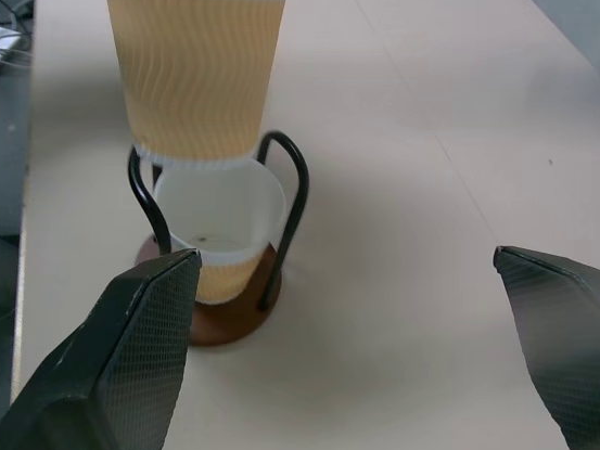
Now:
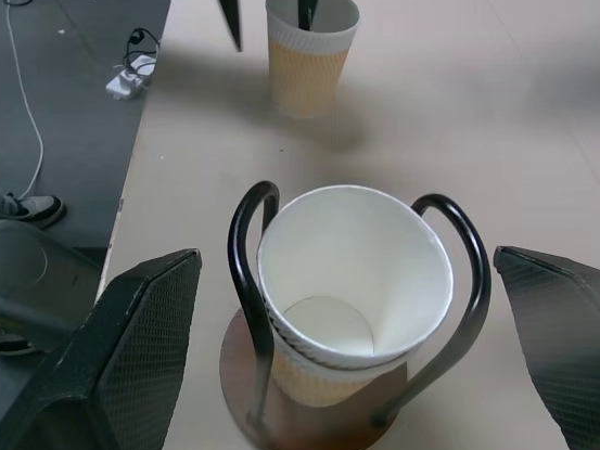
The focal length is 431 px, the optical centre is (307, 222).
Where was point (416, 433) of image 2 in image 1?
[295, 312]
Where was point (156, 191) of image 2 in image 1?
[58, 158]
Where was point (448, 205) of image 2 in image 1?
[287, 138]
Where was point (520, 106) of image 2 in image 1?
[365, 65]
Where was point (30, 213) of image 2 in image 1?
out of view
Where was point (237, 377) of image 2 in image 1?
hidden
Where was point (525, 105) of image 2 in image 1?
[370, 64]
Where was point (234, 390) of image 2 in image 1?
hidden
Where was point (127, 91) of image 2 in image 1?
out of view
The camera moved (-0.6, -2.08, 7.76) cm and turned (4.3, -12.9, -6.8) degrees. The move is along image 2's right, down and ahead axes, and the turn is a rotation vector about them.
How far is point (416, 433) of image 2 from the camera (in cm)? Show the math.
Match in image 1: (295, 312)
Lens distortion: small
Without the rotation = (295, 312) rotated by (-4.3, 12.9, 6.8) degrees = (381, 352)
Disparity in y = 352 - 433 = -81 px
Pixels from centre = 352 - 222 = 130 px
Depth = (focal length * move down - pixels from centre * move ahead) / disparity = (431 * (-2.08) - 130 * 7.76) / (-81) = (-896.48 - 1008.8) / (-81) = -1905.28 / (-81) = 23.5 cm
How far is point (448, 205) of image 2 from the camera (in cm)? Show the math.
Match in image 1: (287, 138)
Lens distortion: small
Without the rotation = (287, 138) rotated by (-4.3, 12.9, 6.8) degrees = (393, 174)
Disparity in x = 393 - 448 = -55 px
Pixels from centre = 393 - 307 = 86 px
Depth = (focal length * move right - pixels from centre * move ahead) / disparity = (431 * (-0.6) - 86 * 7.76) / (-55) = (-258.6 - 667.36) / (-55) = -925.96 / (-55) = 16.8 cm
